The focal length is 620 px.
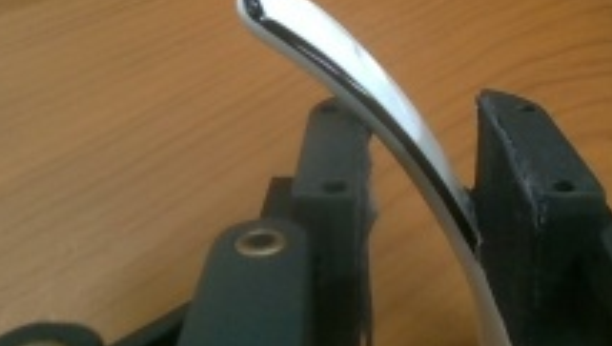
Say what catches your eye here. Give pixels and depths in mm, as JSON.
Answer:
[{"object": "spoon", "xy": [367, 84], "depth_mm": 86}]

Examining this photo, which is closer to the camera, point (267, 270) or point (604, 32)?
point (267, 270)

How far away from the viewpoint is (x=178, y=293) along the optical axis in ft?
0.414

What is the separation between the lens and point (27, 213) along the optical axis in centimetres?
12.2

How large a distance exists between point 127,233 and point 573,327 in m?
0.085

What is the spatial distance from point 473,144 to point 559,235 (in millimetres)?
114

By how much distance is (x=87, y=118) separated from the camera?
136mm

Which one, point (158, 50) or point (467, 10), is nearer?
point (158, 50)

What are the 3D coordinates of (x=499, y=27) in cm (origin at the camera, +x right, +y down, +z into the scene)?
(7.3, -5.5, 22.6)

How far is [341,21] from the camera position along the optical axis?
18.8 centimetres

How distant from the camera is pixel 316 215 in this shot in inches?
3.00

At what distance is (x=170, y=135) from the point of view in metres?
0.143

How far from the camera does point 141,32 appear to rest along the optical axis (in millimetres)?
153

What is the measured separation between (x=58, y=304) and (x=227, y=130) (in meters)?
0.053

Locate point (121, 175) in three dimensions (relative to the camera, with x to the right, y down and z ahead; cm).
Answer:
(-3.8, 0.0, 13.3)

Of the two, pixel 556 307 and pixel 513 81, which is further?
pixel 513 81

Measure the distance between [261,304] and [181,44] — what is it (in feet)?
0.357

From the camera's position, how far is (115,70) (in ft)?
0.476
